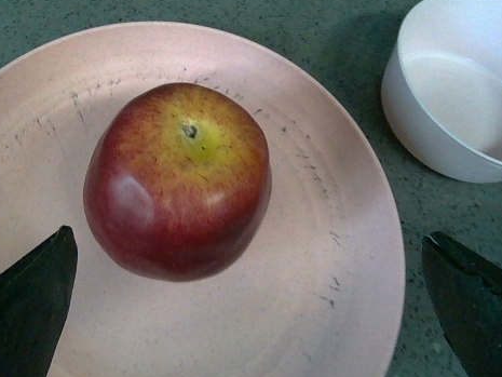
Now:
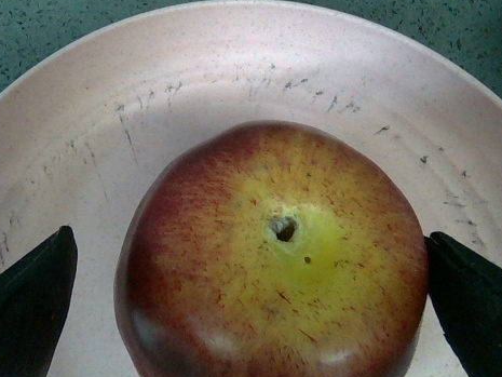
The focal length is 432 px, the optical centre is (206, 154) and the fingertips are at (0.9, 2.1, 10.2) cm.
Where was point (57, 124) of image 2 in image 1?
[27, 105]
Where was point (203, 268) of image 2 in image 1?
[146, 147]
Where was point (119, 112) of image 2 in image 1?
[74, 99]
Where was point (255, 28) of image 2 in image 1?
[172, 42]
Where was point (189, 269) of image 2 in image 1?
[138, 148]
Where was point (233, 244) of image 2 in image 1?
[162, 135]
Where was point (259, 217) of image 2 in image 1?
[176, 123]
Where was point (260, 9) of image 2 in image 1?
[175, 28]
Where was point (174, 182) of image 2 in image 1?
[127, 109]
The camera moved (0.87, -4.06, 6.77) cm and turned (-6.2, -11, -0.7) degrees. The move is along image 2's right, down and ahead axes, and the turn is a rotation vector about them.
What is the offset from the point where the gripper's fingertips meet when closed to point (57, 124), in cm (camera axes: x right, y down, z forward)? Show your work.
Match in image 1: (27, 105)
Lens distortion: small
Without the rotation = (27, 105) rotated by (6.2, 11, 0.7) degrees = (117, 59)
Shift in y = 59 - 124 = -65 px
Pixels from centre = 59 - 154 = -95 px
Depth = (focal length × move down - pixels from centre × move ahead) / shift = (432 × (-4.06) - (-95) × 6.77) / (-65) = (-1753.92 - (-643.15)) / (-65) = -1110.77 / (-65) = 17.1 cm
Right of the camera = (x - centre x) × depth / focal length = (57 - 206) × 17.1 / 432 = -5.9 cm
Down from the camera = (y - centre y) × depth / focal length = (124 - 154) × 17.1 / 432 = -1.2 cm
From the fingertips = (right, down, depth) - fingertips = (-5.9, -1.2, 17.1) - (0.9, 2.1, 10.2) = (-6.8, -3.3, 6.9) cm
Between the fingers? no
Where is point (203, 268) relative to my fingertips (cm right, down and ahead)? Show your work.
Match in image 1: (146, 147)
Lens distortion: small
Without the rotation = (146, 147) rotated by (6.2, 11, 0.7) degrees = (230, 100)
Shift in y = 100 - 268 = -168 px
Pixels from centre = 100 - 154 = -54 px
Depth = (focal length × move down - pixels from centre × move ahead) / shift = (432 × (-4.06) - (-54) × 6.77) / (-168) = (-1753.92 - (-365.58)) / (-168) = -1388.34 / (-168) = 8.3 cm
Right of the camera = (x - centre x) × depth / focal length = (203 - 206) × 8.3 / 432 = -0.1 cm
Down from the camera = (y - centre y) × depth / focal length = (268 - 154) × 8.3 / 432 = 2.2 cm
From the fingertips = (right, down, depth) - fingertips = (-0.1, 2.2, 8.3) - (0.9, 2.1, 10.2) = (-1.0, 0.1, -1.9) cm
Between the fingers? yes
